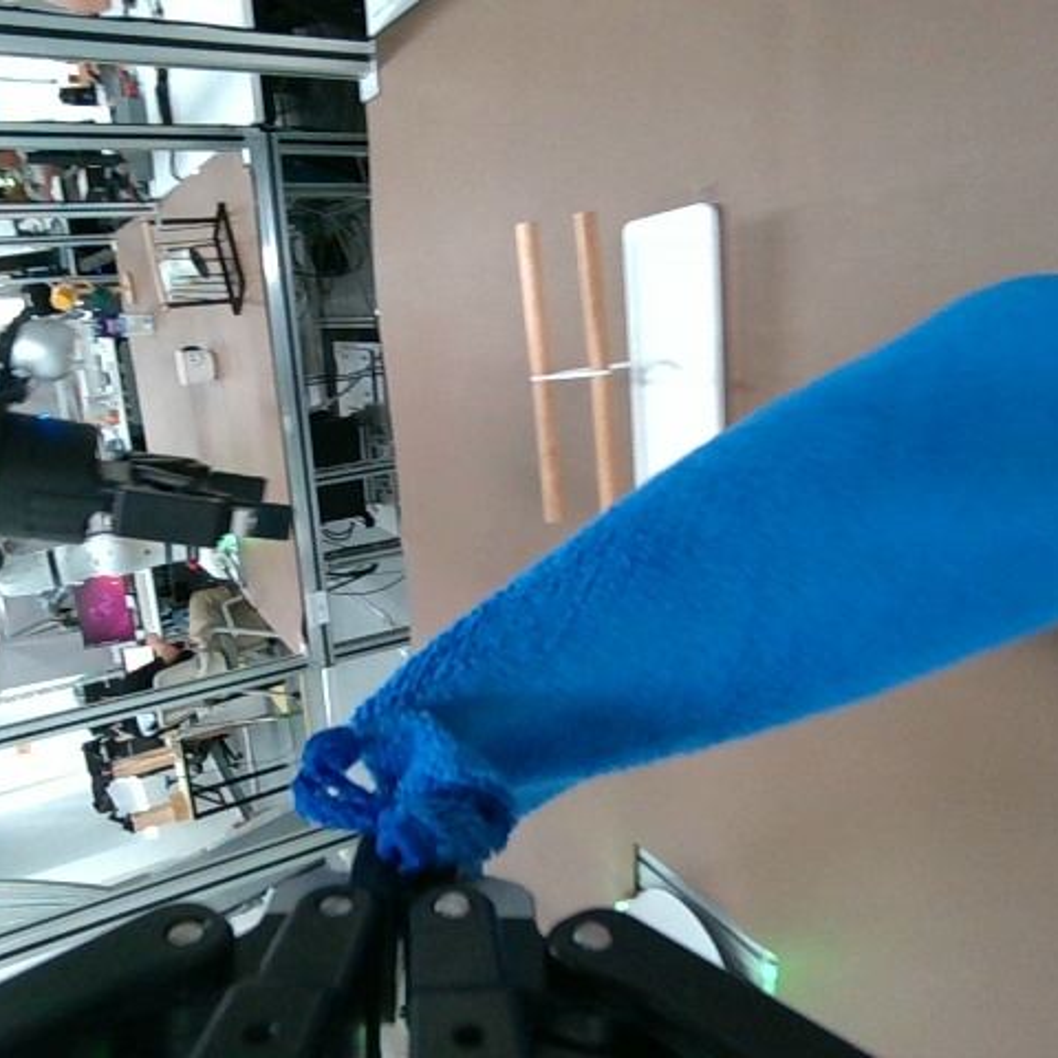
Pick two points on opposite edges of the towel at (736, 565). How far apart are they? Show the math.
True size ≈ 6.2 cm
Edge pixels: (691, 455), (801, 719)
Size in pixels = √((801 − 691)² + (719 − 455)²) = 286 px
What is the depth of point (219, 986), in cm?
10.8
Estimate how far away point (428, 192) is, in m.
1.09
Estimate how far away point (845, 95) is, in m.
0.55
